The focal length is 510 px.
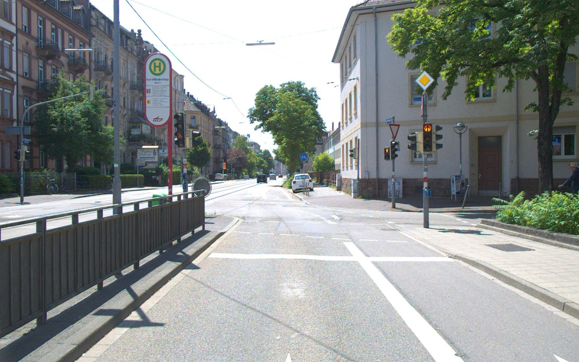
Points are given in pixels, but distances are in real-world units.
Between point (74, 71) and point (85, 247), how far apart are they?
50158 millimetres

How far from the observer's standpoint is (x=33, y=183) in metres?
35.3

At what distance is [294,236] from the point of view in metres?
13.0

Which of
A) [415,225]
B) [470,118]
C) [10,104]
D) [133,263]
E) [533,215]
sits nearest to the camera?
[133,263]

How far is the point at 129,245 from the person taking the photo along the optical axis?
716 centimetres

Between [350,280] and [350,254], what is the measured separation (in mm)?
2563

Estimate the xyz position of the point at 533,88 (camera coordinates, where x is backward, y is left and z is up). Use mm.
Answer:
(-25034, -12184, 4403)

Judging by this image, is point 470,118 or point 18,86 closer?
point 470,118

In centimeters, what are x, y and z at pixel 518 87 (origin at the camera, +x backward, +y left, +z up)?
(-2539, -1160, 451)

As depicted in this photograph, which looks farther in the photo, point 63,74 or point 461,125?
point 63,74

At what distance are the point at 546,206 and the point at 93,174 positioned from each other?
4786 centimetres

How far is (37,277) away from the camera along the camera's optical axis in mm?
4601

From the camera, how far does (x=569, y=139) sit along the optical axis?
24.8m

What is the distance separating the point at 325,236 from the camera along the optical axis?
13076mm

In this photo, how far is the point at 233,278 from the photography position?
7.64m

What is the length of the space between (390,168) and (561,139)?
28.3 ft

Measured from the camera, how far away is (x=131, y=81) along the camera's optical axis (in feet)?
231

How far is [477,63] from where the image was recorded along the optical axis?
19013 mm

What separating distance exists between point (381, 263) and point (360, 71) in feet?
69.4

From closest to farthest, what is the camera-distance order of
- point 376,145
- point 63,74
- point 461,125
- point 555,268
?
point 555,268, point 461,125, point 376,145, point 63,74

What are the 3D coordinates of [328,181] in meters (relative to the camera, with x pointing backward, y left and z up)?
(-54.68, -4.27, -0.10)

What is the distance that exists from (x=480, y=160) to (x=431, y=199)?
11.4ft

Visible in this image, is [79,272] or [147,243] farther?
[147,243]
